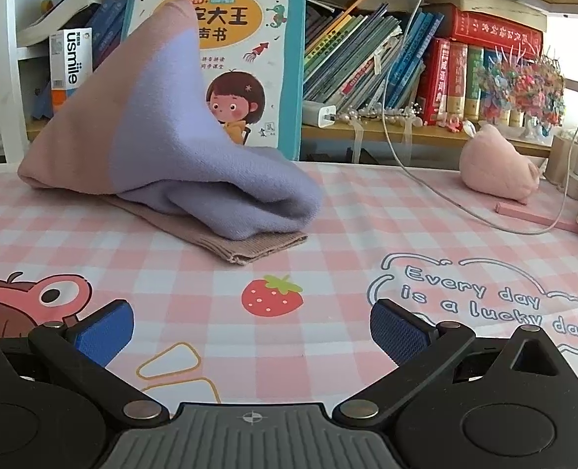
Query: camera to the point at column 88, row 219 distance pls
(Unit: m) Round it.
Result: Roughly 0.30 m from the viewpoint.
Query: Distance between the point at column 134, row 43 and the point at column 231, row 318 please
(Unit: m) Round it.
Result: About 0.25 m.
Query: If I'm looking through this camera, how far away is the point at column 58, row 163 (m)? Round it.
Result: 0.29 m.
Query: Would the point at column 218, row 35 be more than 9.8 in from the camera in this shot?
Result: yep
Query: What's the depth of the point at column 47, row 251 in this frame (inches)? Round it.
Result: Estimated at 10 in.
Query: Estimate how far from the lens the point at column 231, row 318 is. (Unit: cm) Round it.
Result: Close to 21 cm.
